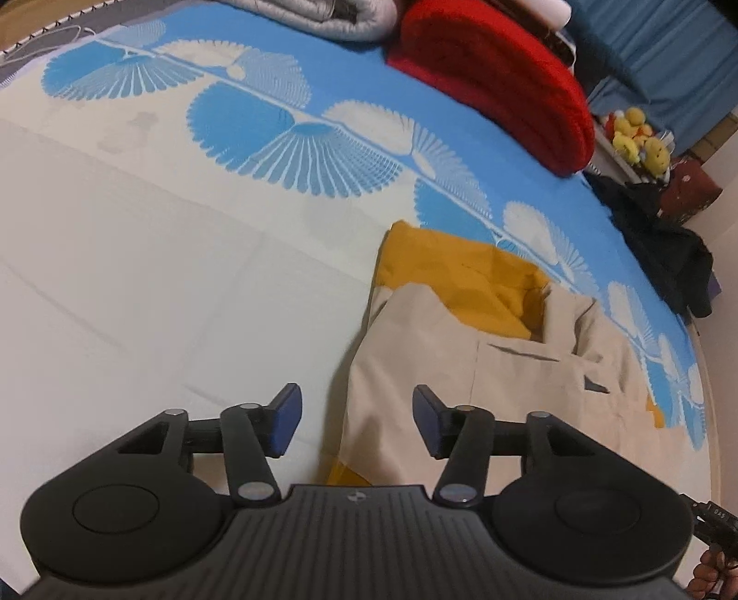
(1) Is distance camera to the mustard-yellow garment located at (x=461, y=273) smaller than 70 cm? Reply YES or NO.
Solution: YES
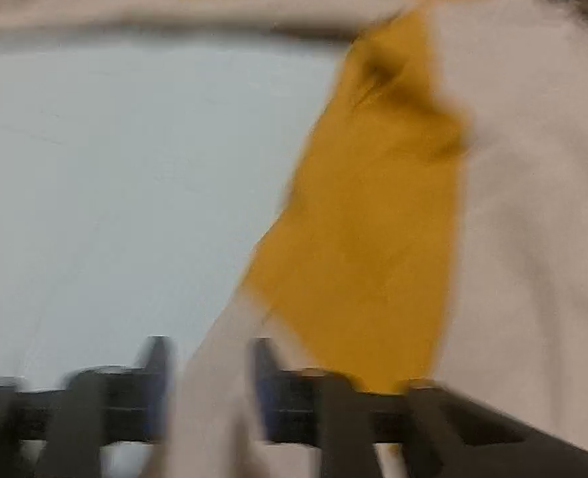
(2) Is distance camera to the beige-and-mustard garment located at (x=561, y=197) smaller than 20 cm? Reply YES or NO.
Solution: NO
